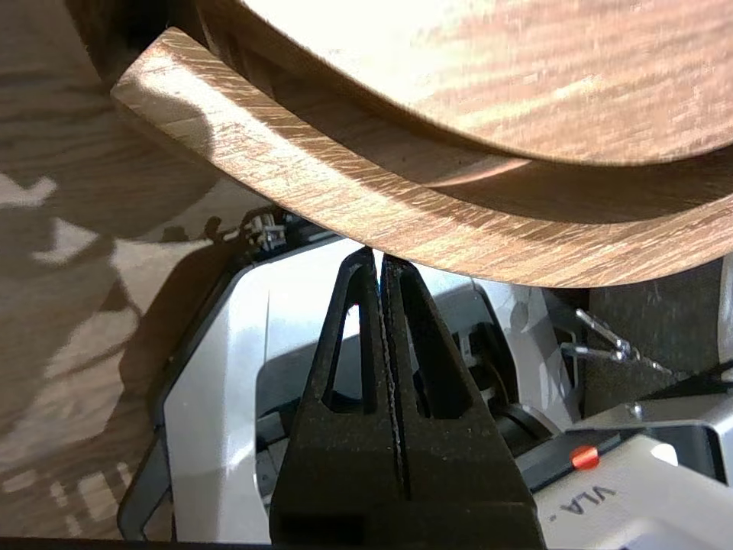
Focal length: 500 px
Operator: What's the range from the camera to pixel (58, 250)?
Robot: 62 centimetres
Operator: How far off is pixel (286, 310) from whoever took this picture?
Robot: 48 centimetres
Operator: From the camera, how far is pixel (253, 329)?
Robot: 47 centimetres
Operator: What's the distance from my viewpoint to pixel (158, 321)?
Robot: 69 centimetres
